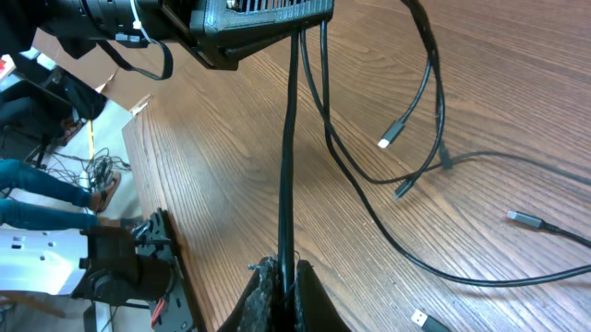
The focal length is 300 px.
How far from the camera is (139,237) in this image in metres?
0.540

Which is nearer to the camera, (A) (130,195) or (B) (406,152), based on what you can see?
(B) (406,152)

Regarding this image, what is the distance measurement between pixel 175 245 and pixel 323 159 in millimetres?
304

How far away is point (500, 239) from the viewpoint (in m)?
0.314

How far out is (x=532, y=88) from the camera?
1.199 ft

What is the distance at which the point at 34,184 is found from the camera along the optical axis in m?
1.768

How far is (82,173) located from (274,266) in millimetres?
3276

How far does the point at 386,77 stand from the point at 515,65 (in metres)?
0.169

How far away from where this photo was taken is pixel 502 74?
39.1 centimetres

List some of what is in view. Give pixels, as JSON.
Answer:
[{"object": "taut strand", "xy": [288, 148]}]

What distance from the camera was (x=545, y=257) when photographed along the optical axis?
0.290 metres

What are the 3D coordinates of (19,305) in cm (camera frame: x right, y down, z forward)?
(-198.4, 102.9, 216.6)

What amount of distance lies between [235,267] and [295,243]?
10.4cm

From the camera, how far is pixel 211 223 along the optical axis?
0.523 metres

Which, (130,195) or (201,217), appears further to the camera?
(130,195)

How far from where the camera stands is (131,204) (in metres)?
2.143

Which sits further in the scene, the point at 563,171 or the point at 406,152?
the point at 406,152

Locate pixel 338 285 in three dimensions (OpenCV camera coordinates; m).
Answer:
(0.056, 0.151, 0.373)
